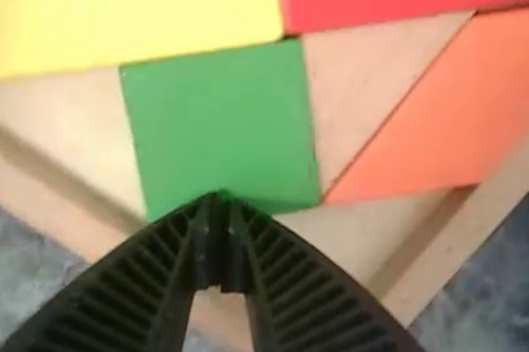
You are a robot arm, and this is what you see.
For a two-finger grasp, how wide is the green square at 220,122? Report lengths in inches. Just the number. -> 1.4
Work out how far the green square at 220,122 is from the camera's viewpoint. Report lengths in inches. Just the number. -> 4.5
